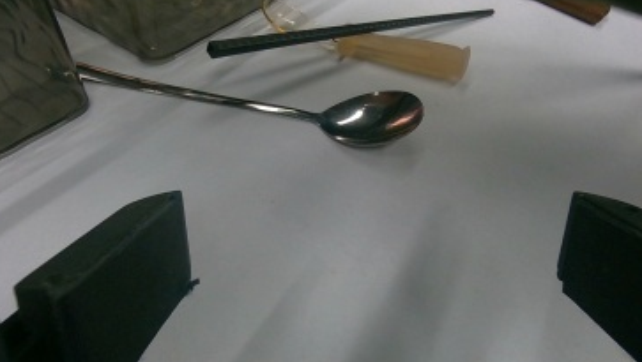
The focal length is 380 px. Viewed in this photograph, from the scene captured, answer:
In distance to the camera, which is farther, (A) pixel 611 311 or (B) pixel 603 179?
(B) pixel 603 179

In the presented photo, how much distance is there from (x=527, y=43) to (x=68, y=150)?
302mm

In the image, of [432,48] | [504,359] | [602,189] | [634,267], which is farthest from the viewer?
[432,48]

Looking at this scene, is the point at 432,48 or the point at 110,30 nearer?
the point at 110,30

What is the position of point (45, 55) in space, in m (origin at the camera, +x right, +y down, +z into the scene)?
(-0.107, -0.049, 0.151)

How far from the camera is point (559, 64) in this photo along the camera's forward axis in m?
0.267

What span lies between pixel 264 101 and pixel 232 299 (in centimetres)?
10.5

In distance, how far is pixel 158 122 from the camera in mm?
180

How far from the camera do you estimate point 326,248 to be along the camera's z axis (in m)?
0.150

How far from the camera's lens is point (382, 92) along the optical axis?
0.184 m

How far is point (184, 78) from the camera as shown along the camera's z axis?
202 millimetres

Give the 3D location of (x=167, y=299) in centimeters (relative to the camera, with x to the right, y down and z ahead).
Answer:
(-3.1, 2.4, 7.8)

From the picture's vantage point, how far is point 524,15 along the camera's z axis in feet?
1.019

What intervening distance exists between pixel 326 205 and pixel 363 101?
0.183ft

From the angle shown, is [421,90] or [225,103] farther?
[421,90]

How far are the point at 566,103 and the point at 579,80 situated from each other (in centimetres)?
3.6

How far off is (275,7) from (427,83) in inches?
4.55

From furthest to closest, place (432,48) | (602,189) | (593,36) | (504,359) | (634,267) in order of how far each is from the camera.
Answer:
1. (593,36)
2. (432,48)
3. (602,189)
4. (504,359)
5. (634,267)

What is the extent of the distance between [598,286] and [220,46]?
16.6 centimetres

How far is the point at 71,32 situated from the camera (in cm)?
21.3

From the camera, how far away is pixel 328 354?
0.413 ft

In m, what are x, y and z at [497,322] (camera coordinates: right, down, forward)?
(0.066, 0.053, 0.140)

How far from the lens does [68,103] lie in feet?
0.556
